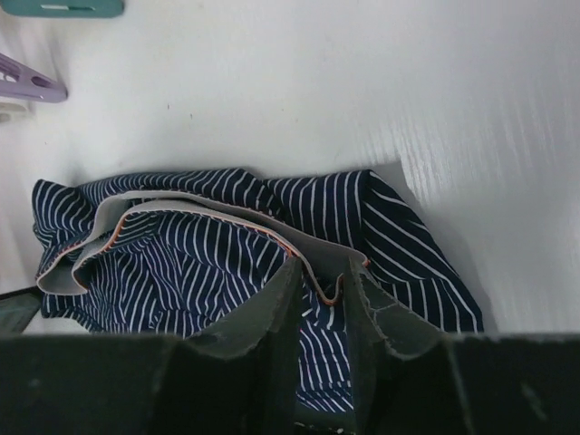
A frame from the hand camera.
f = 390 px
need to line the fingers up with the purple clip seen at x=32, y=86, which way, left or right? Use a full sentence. The purple clip seen at x=32, y=86 lies to the gripper's left.
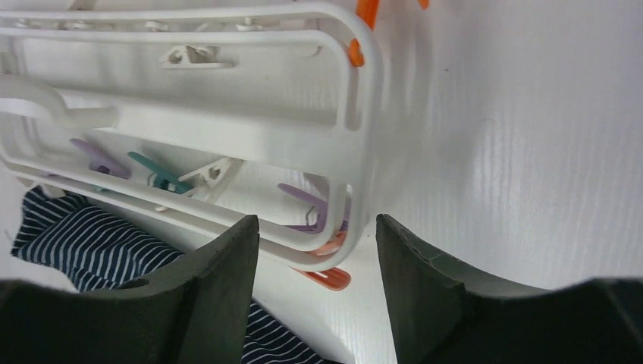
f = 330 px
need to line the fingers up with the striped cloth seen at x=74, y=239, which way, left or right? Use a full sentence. The striped cloth seen at x=74, y=239 lies to the gripper's left.
